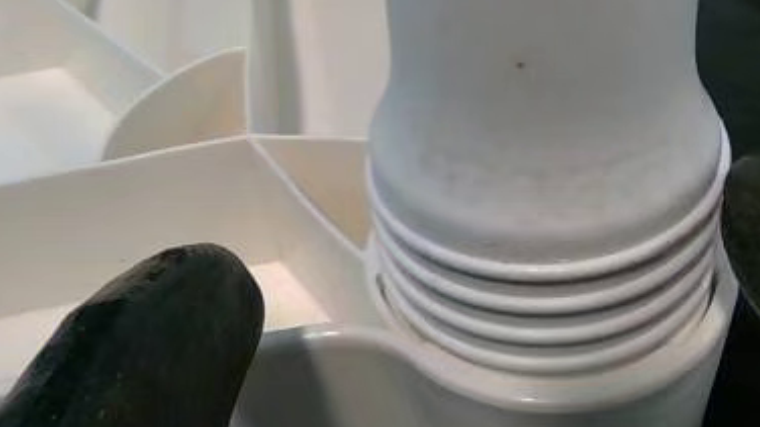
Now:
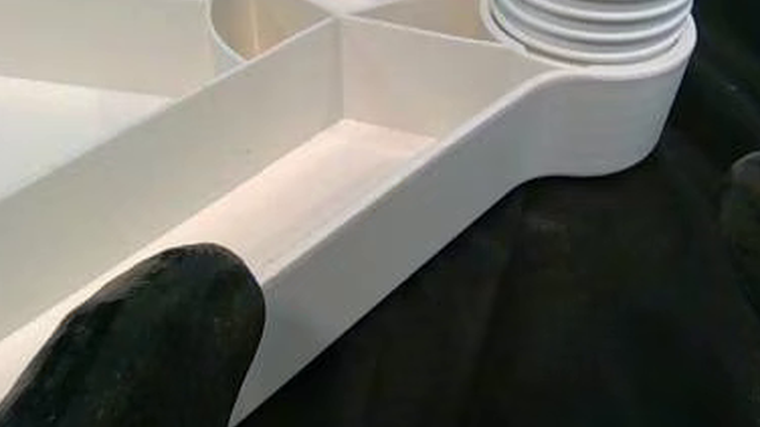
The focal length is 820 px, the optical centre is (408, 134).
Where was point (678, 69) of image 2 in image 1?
moved
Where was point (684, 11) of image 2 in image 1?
moved
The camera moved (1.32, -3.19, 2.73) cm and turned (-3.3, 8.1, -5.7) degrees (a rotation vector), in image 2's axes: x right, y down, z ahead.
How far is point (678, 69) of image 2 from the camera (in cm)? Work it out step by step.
In image 1: it moved, so can't triangulate
Estimated depth ≈ 18.3 cm
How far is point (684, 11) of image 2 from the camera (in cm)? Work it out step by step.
In image 1: it moved, so can't triangulate
Estimated depth ≈ 17.9 cm
